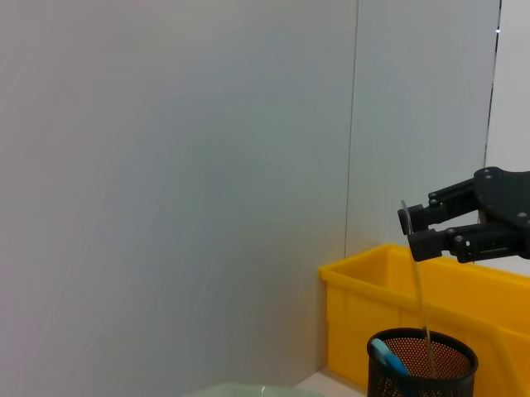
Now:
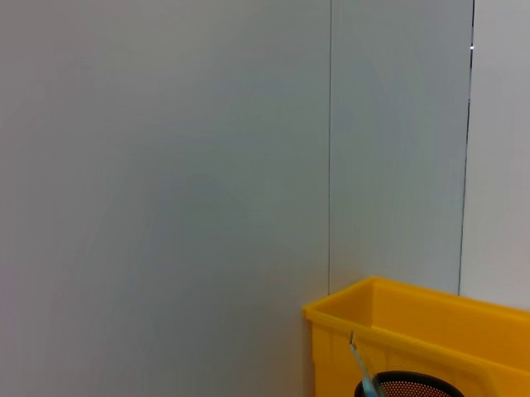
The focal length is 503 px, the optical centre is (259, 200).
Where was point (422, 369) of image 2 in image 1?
[434, 327]
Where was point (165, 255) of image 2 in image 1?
[190, 206]
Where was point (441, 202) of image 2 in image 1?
[460, 173]
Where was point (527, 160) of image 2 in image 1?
out of view
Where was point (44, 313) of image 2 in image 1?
[77, 253]
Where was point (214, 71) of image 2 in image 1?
[241, 28]
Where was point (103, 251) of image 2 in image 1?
[133, 198]
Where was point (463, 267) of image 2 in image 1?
hidden
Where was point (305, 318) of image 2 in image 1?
[320, 278]
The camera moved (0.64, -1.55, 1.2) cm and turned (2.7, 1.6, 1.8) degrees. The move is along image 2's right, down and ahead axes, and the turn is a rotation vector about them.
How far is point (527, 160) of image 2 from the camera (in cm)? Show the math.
Same point in image 1: out of view, so can't triangulate
Estimated depth: about 78.1 cm
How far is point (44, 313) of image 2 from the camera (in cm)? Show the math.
Same point in image 1: (77, 253)
Lens distortion: small
With the camera's turn undone = (77, 253) rotated by (-2.7, -1.6, -1.8) degrees = (62, 284)
Parallax in y = 284 - 313 = -29 px
Pixels from centre = 284 - 200 = 84 px
Depth = (focal length * move down - pixels from centre * move ahead) / parallax = (503 * (-1.55) - 84 * 1.2) / (-29) = (-779.65 - 100.8) / (-29) = -880.45 / (-29) = 30.4 cm
